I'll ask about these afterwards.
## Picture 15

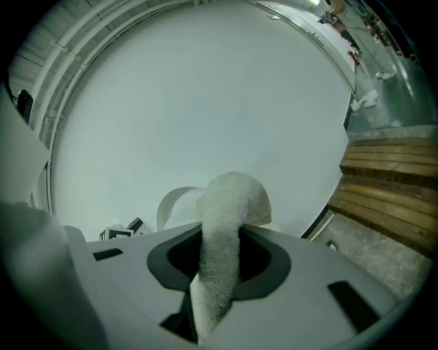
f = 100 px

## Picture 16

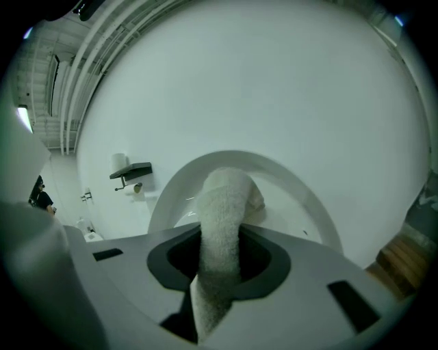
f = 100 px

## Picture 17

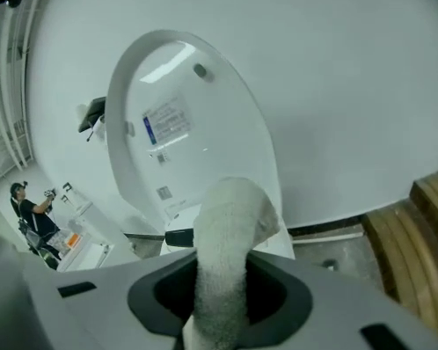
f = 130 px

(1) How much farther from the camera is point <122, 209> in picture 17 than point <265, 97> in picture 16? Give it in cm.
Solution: 77.3 cm
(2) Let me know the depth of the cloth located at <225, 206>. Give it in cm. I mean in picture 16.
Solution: 8.5 cm
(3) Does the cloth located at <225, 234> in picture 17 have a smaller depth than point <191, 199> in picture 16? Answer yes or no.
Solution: yes
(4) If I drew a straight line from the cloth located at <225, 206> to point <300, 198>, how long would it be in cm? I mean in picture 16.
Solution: 14.2 cm
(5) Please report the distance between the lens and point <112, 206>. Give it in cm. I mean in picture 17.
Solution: 106.2 cm
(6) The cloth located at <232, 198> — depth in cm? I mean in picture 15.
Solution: 9.1 cm
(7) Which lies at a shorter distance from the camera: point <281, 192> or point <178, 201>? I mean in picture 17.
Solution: point <178, 201>
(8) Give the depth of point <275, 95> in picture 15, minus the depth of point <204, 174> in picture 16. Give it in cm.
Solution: 30.8 cm
